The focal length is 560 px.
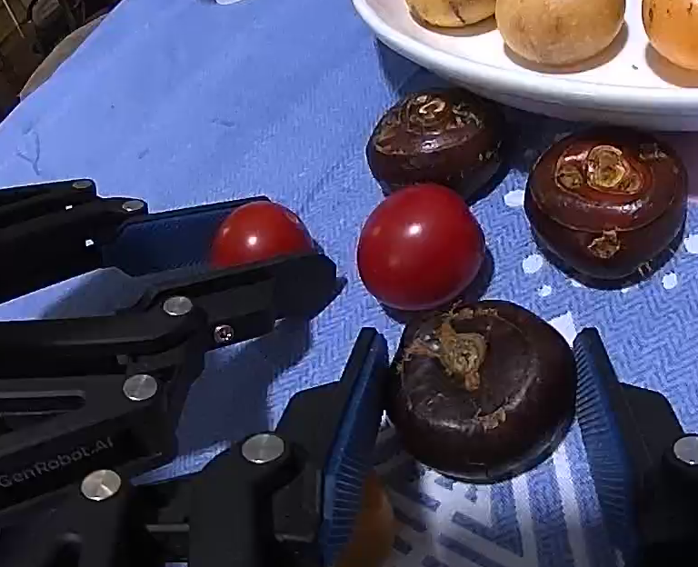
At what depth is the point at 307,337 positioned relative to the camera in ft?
0.528

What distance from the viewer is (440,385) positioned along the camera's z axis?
11.3cm

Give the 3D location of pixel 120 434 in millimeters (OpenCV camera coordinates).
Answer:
(-44, 29, 97)

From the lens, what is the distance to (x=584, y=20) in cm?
14.4

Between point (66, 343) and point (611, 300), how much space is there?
12.7 centimetres

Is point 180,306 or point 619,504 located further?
point 180,306

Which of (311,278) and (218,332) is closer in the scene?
(218,332)

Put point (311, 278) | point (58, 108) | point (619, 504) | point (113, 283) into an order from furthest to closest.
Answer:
point (58, 108) > point (113, 283) > point (311, 278) > point (619, 504)

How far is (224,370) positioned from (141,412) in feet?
0.222

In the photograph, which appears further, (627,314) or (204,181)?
(204,181)

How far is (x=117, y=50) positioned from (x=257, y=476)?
1.200ft

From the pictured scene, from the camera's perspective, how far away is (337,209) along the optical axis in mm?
183

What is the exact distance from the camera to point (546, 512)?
109 mm

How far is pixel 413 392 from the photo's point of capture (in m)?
0.115

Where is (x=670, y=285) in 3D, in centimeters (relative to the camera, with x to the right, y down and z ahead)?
(7.8, 0.2, 12.2)

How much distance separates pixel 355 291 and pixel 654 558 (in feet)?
0.375

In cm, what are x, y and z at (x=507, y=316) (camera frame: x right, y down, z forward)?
(3.4, 0.7, 11.6)

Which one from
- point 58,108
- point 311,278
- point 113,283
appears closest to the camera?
point 311,278

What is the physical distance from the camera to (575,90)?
11.6 cm

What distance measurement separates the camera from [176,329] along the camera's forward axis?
12.0cm

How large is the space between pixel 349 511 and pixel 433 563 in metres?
0.042

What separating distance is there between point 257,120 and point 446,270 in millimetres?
135

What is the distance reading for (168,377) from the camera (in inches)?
4.51
